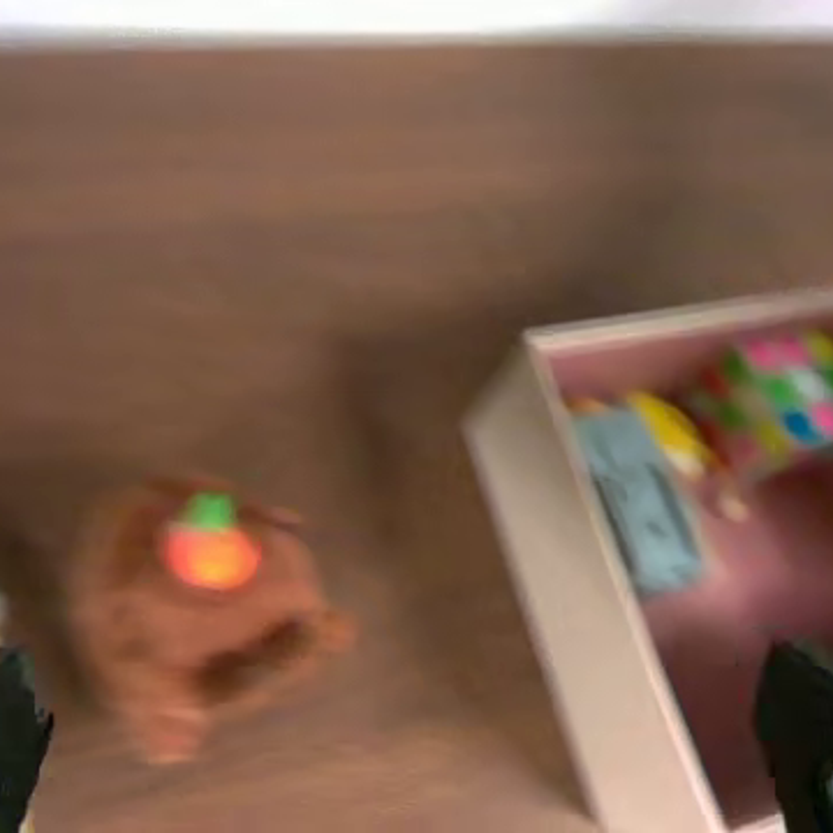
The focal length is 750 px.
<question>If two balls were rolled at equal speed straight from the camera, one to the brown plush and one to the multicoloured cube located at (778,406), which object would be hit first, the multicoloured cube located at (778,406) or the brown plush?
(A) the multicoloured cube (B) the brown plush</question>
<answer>B</answer>
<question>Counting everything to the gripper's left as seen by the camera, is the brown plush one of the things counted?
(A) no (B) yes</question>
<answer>B</answer>
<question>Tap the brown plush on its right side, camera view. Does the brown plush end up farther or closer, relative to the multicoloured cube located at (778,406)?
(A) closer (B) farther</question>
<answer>B</answer>
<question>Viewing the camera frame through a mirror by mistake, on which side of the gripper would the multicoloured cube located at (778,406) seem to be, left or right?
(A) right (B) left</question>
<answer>B</answer>
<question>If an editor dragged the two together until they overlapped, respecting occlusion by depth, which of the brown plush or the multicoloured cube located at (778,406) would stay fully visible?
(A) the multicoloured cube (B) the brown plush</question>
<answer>B</answer>
